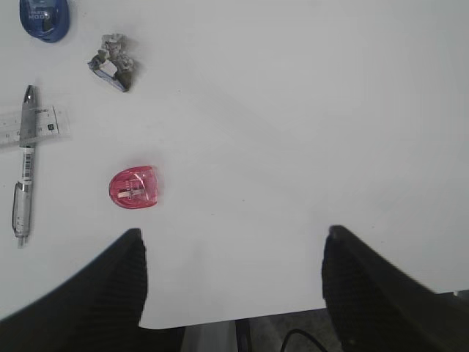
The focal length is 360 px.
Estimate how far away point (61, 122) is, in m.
0.333
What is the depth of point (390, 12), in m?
0.320
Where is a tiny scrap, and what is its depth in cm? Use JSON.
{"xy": [111, 65], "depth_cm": 30.5}
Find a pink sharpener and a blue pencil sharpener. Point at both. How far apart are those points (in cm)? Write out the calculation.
Pink sharpener: at (133, 187), depth ≈ 32.1 cm
Blue pencil sharpener: at (45, 18), depth ≈ 30.7 cm
Difference in the image plane ≈ 16.0 cm
Depth difference = 32.1 − 30.7 = 1.4 cm
Total distance = √(difference in the image plane² + depth difference²) = √(16.0² + 1.4²) = 16.1 cm
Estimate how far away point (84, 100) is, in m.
0.331
